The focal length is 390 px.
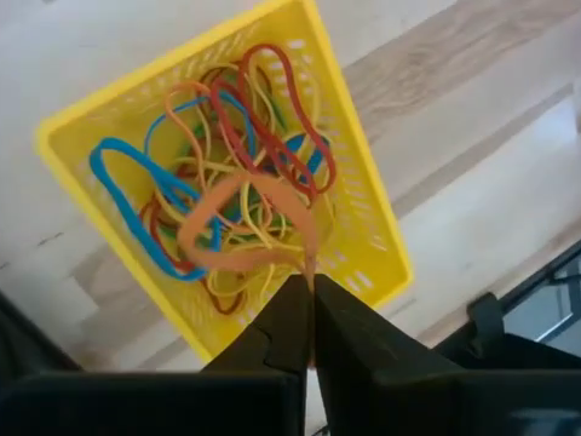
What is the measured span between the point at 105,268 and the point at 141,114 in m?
0.085

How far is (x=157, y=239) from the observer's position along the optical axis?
18.2cm

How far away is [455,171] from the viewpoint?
0.896 ft

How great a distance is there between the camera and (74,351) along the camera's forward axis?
212 mm

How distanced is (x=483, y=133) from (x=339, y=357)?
0.247m

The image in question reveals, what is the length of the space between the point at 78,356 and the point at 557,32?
0.365 m

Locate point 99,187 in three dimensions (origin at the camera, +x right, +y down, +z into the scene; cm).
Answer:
(-7.6, -1.2, 15.4)

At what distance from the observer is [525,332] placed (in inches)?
13.84

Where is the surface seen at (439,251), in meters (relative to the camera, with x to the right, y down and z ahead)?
(0.109, 0.024, 0.291)

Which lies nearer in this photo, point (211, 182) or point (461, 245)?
point (211, 182)

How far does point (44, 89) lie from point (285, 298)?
156mm

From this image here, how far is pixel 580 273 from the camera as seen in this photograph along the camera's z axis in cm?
34.9

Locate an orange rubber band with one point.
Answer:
(242,224)

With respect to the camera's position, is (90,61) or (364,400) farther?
(90,61)

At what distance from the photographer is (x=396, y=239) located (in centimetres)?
19.8

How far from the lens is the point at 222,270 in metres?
0.215

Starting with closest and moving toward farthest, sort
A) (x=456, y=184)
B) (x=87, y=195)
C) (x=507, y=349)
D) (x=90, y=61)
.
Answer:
1. (x=87, y=195)
2. (x=90, y=61)
3. (x=456, y=184)
4. (x=507, y=349)

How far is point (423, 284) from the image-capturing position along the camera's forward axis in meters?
0.296
